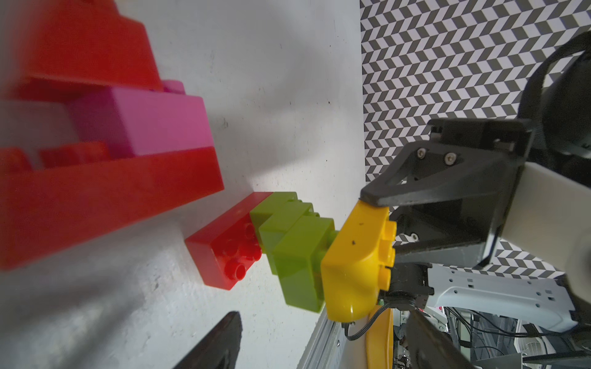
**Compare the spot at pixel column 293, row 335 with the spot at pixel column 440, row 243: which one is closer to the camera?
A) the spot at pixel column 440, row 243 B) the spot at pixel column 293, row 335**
A) the spot at pixel column 440, row 243

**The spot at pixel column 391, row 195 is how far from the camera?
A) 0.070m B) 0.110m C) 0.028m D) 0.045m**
B) 0.110m

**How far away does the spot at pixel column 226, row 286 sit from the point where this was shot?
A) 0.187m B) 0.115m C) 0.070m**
B) 0.115m

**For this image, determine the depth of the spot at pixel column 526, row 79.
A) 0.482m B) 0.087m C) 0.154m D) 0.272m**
A) 0.482m

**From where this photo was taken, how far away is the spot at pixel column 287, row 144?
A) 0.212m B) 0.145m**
A) 0.212m

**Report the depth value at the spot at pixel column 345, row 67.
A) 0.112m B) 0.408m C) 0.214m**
B) 0.408m

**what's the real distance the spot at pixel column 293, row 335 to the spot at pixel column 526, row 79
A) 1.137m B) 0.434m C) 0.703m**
C) 0.703m

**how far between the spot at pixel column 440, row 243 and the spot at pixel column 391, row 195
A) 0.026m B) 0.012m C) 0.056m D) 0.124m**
C) 0.056m

